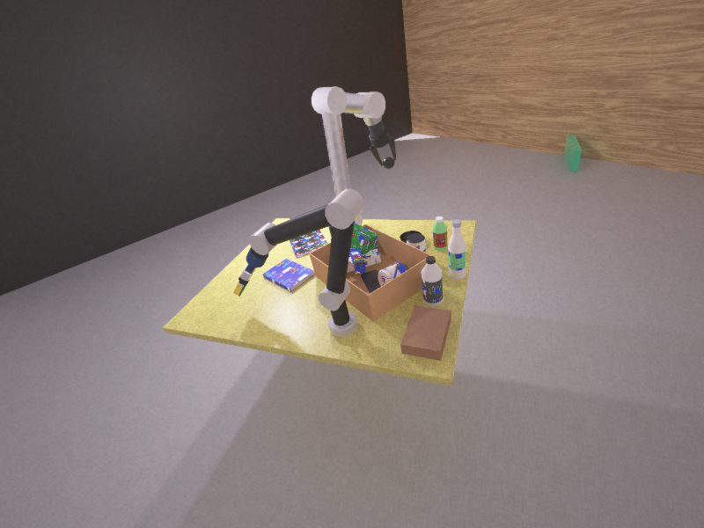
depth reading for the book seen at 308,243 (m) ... 1.71
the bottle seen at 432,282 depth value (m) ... 1.15
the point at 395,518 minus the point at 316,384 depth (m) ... -0.60
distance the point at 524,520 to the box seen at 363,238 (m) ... 1.23
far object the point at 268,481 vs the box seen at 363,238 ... point at 268,481
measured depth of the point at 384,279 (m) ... 1.28
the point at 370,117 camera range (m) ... 1.37
